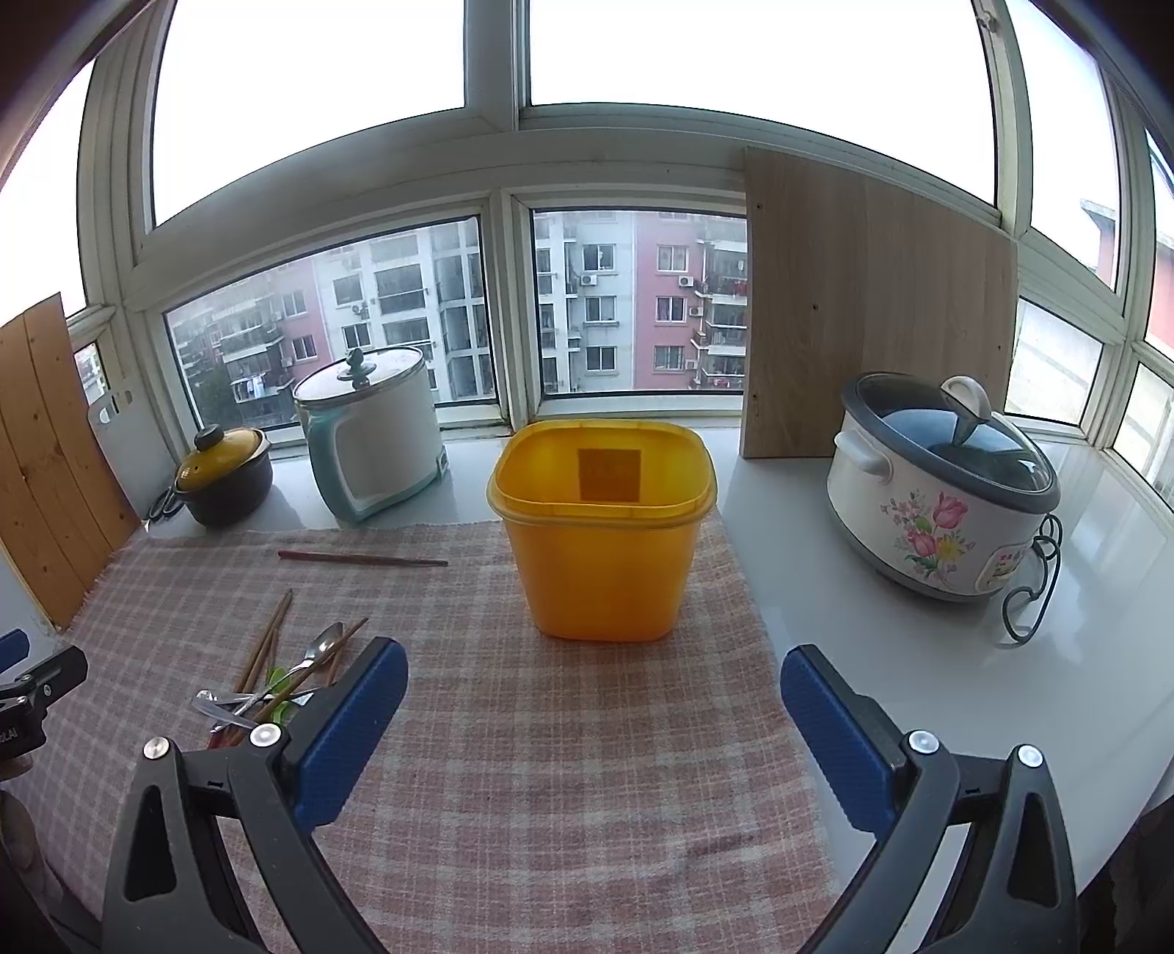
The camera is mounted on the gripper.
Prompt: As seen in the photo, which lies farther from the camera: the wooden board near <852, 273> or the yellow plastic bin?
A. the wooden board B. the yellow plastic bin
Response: A

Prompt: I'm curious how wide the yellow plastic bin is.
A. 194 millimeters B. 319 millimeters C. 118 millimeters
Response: C

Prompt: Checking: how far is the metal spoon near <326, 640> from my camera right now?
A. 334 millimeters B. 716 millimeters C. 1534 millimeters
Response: A

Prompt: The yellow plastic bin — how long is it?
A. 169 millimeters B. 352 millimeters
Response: A

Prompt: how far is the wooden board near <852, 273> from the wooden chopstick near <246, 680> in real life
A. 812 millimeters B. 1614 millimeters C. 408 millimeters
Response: A

